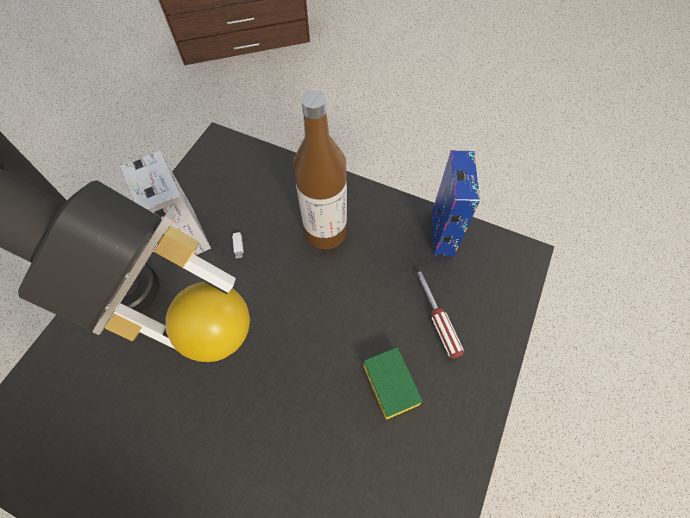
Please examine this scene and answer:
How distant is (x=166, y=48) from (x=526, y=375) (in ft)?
8.018

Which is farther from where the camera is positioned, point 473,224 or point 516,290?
point 473,224

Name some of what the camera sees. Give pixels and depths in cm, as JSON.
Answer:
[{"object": "box", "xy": [163, 195], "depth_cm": 62.3}, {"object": "USB stick", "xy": [238, 245], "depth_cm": 75.4}, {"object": "bottle", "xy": [320, 177], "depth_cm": 59.0}]

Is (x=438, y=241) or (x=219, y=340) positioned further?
(x=438, y=241)

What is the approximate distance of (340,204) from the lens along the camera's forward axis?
0.661 m

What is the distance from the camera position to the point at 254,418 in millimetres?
633

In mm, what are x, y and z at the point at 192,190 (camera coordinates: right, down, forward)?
(-290, -130, 823)

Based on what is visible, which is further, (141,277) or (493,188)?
(493,188)

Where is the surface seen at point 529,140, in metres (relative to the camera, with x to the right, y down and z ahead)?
(0.888, -0.572, 2.085)

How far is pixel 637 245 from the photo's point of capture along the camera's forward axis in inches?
71.45

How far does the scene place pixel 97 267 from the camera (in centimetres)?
29.0

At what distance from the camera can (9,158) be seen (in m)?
0.414

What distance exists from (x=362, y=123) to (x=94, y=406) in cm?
180.2

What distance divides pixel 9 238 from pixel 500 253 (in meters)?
0.682

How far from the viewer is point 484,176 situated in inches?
78.22

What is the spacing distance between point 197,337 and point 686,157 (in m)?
2.479

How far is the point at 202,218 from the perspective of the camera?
793 millimetres

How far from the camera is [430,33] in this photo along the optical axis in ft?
8.056
